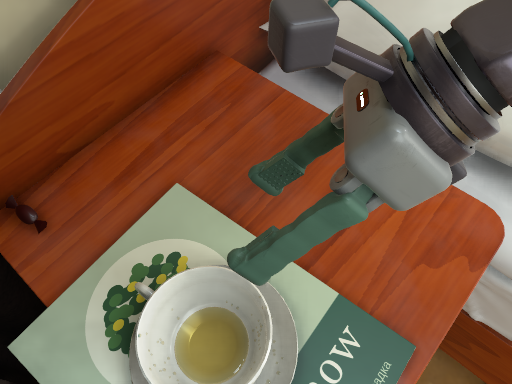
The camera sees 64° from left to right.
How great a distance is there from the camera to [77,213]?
0.481 m

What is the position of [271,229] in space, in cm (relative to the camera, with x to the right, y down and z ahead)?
(0.9, 2.2, 24.3)

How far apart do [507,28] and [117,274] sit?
15.50 inches

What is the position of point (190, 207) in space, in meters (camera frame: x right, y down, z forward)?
(-0.076, 0.018, 0.472)

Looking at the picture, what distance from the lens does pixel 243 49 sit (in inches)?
27.09

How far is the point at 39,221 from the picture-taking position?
468 mm

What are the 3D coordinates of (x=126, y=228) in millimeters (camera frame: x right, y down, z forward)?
(-149, 42, 468)

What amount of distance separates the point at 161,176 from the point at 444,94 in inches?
15.09

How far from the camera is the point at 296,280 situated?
42.0cm

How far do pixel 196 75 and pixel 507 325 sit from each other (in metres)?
0.608

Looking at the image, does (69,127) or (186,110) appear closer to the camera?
(69,127)

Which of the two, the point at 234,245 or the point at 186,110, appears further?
the point at 186,110

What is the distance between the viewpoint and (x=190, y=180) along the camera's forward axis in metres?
0.501

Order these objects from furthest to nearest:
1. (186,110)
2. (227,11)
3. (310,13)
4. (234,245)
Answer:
(227,11), (186,110), (234,245), (310,13)

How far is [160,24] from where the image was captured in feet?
1.716

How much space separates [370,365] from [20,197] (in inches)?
17.26

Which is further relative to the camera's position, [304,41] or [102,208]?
[102,208]

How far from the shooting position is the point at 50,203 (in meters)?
0.490

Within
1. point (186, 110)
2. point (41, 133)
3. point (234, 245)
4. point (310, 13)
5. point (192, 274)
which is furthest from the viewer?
point (186, 110)

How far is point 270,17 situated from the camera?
0.177 meters

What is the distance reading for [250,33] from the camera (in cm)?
67.8

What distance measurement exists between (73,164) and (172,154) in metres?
0.127

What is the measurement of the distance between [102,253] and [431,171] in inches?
14.65
